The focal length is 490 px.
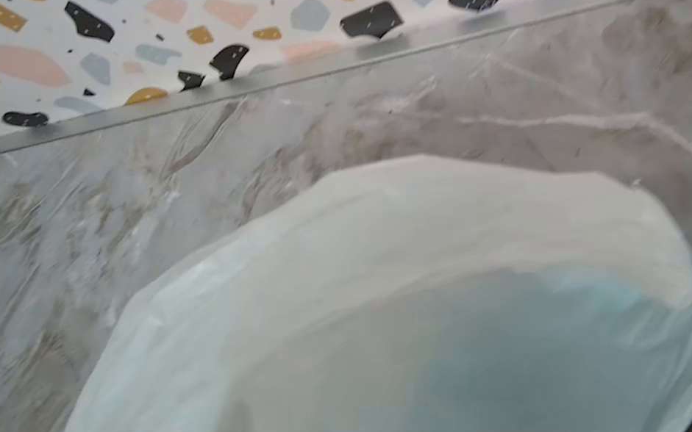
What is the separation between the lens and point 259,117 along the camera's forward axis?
475mm

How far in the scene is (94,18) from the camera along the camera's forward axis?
0.49 m

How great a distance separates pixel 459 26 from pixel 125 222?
33.8 centimetres

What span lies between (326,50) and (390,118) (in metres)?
0.12

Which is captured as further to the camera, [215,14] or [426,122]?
[215,14]

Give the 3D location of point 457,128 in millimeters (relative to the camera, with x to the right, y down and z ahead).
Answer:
(90, -65, 382)

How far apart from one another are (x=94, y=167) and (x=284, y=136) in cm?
20.1

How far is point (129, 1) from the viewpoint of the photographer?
0.47 meters

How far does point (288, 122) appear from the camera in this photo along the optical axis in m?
0.46

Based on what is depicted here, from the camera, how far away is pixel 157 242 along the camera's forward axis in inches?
18.05

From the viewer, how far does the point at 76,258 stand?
0.49m

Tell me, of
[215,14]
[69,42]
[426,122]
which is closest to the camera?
[426,122]

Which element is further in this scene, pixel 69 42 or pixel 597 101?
pixel 69 42

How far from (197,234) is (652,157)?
1.179ft

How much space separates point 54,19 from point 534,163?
1.438ft

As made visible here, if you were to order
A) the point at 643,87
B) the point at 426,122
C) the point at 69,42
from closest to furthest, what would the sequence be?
1. the point at 643,87
2. the point at 426,122
3. the point at 69,42

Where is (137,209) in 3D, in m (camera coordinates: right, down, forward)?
(-0.178, -0.007, 0.486)

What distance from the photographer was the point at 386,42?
1.477 ft

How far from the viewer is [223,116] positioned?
494 mm

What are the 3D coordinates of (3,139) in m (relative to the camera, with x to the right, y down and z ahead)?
(-0.373, -0.083, 0.642)

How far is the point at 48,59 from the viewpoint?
53.6cm

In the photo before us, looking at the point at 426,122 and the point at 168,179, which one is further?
the point at 168,179

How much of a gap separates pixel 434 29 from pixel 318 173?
0.546 ft
